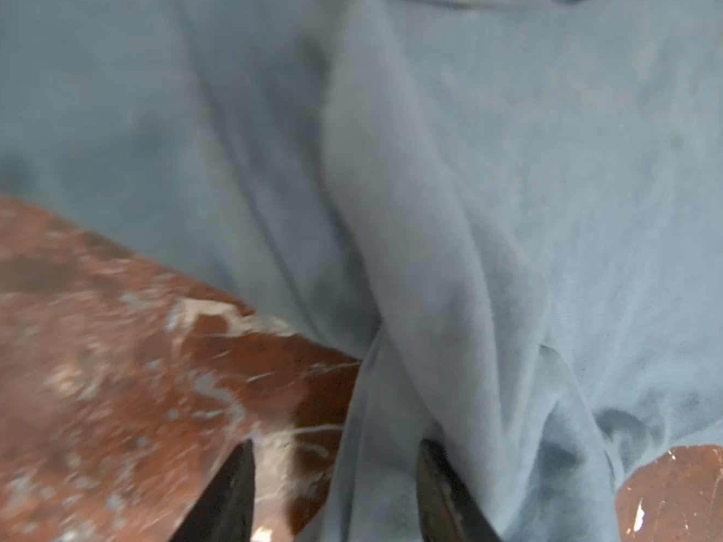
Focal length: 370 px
Measured in 3D, the distance from the spot at pixel 136,287 to the spot at pixel 523,446 is 0.11 m.
Measured from the camera, the spot at pixel 105,122 is 0.08 m away.
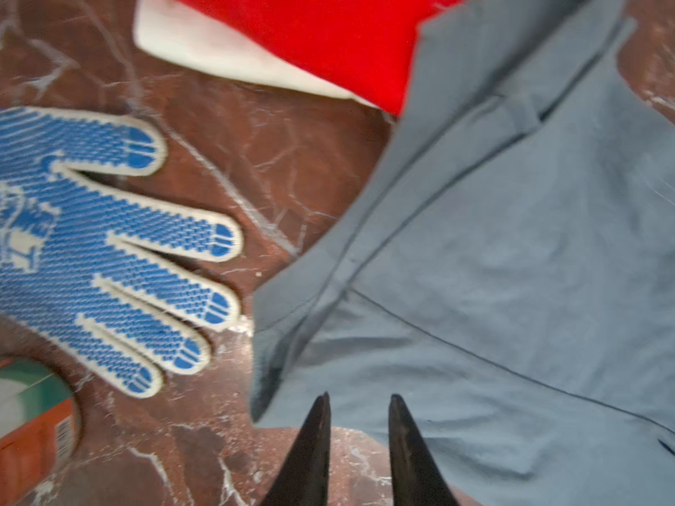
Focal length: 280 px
Measured in 3D, the distance from the spot at pixel 240,159 to the spot at pixel 570,340 is 0.24 m.
Measured from the camera, the spot at pixel 370,259 is 0.18 m away.
